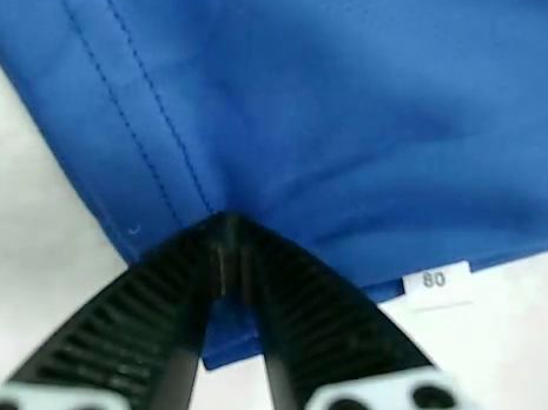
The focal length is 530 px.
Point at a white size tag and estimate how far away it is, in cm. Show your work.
Location: (437, 288)
Opposite edges: (405, 294), (470, 281)
Apparent size = √((470 − 405)² + (294 − 281)²) = 66 px
Actual size ≈ 1.6 cm
Depth = focal length × actual size / apparent size = 530 × 1.6 / 66 = 12.8 cm
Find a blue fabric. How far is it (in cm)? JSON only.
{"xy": [383, 64], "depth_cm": 11.7}
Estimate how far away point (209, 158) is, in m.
0.122
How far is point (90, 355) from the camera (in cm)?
8.4
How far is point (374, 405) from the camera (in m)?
0.073
